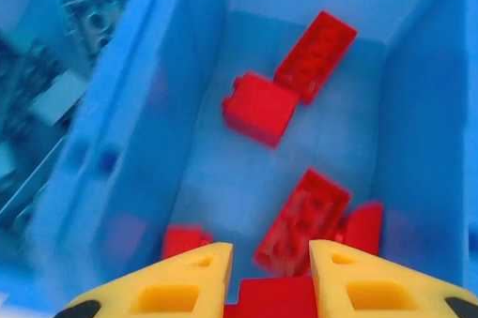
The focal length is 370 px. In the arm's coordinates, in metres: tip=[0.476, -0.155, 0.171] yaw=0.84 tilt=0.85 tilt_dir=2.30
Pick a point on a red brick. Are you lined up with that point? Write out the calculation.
Red brick: at (273, 315)
Going straight down, the gripper lands at: (271, 260)
Offset right in the image ≈ -0.001 m
Offset up in the image ≈ -0.011 m
Image right, in the arm's axes = (cos(yaw), sin(yaw)) = (cos(0.84), sin(0.84)) = (0.667, 0.745)
Image up, in the arm's axes = (-sin(yaw), cos(yaw)) = (-0.745, 0.667)
Move = offset right × image right + offset up × image up = -0.001 × (0.667, 0.745) + (-0.011) × (-0.745, 0.667) = (0.008, -0.008) m
Target = tip + move = (0.476, -0.155) + (0.008, -0.008) = (0.484, -0.163) m
Length of the move = √(0.008² + (-0.008)²) = 0.011 m
Lined up (within 0.02 m)? 0.011 < 0.02, so yes
